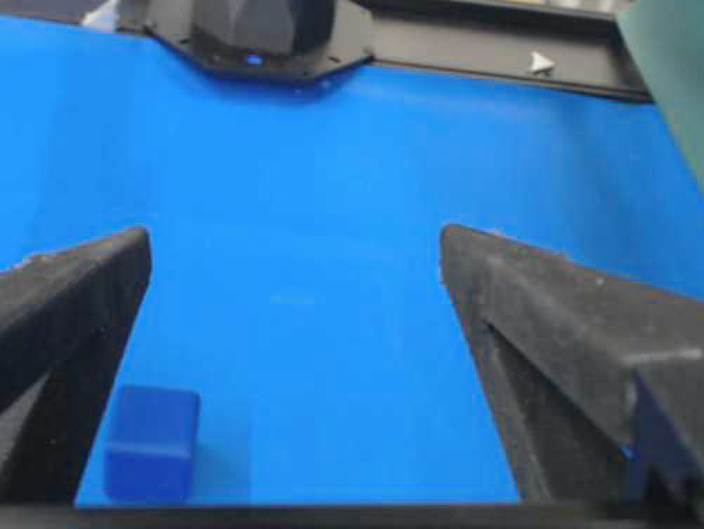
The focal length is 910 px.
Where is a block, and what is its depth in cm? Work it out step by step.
Position in the image: (152, 442)
Endpoints: (109, 443), (194, 450)
Span in pixels = sqrt((194 - 109)**2 + (450 - 443)**2) = 85 px
Physical span ~ 3.7 cm
Depth = focal length * physical span / span in pixels = 910 * 3.7 / 85 = 39.6 cm
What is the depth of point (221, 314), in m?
0.537
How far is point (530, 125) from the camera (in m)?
0.759
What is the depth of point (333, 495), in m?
0.449
